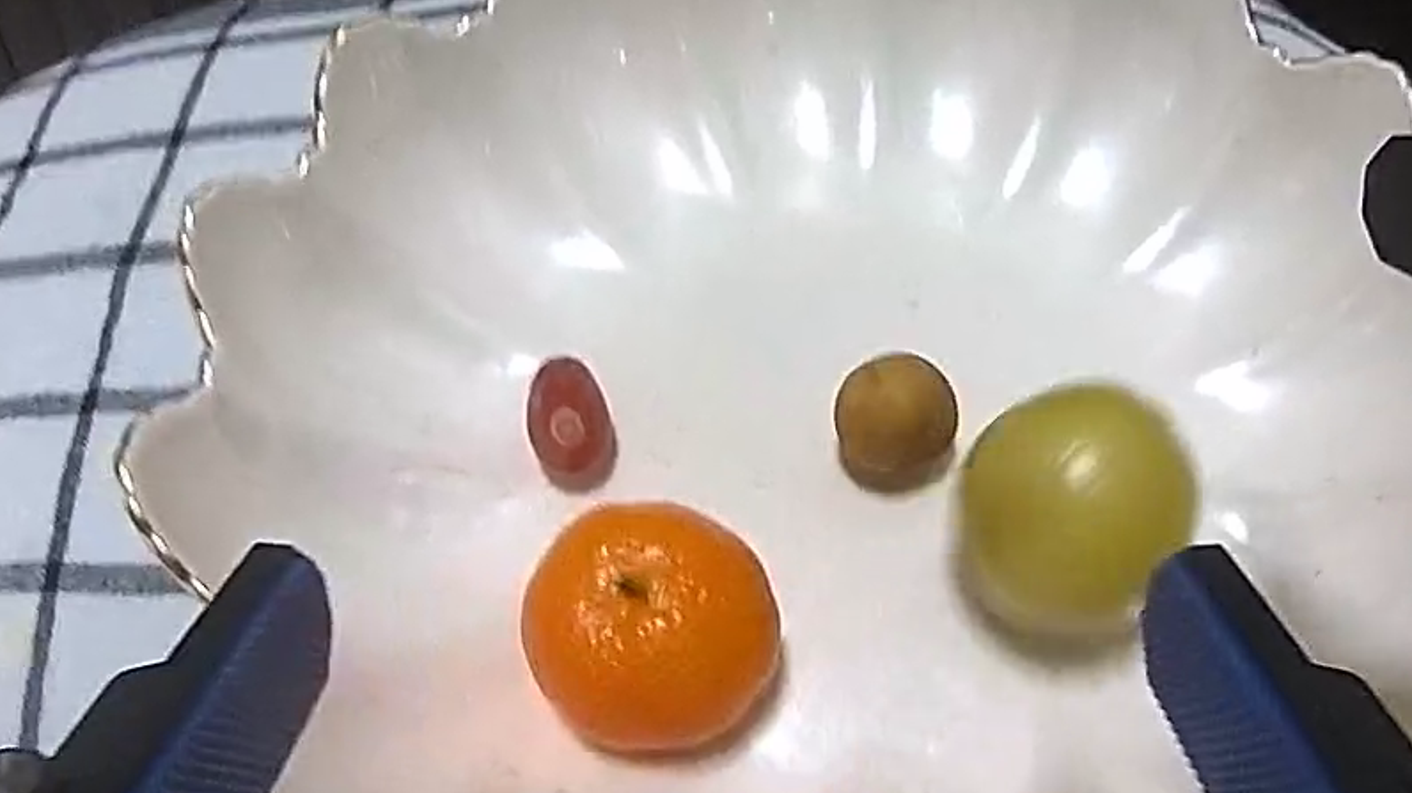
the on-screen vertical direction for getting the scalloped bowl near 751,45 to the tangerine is down
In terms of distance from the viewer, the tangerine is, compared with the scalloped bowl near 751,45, closer.
